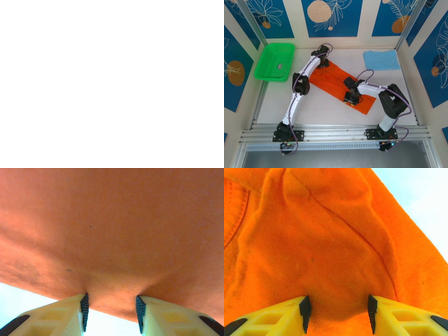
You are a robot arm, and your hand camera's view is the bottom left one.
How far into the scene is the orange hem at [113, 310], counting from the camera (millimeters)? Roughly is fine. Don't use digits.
Ninety-six millimetres
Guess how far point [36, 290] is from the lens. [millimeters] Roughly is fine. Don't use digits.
Ninety-seven millimetres
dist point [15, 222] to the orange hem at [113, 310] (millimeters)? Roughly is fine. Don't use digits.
Eighty-one millimetres
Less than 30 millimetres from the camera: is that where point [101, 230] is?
No
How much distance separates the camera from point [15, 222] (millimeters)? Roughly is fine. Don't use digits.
Seventy-two millimetres
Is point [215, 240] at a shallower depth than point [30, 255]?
Yes
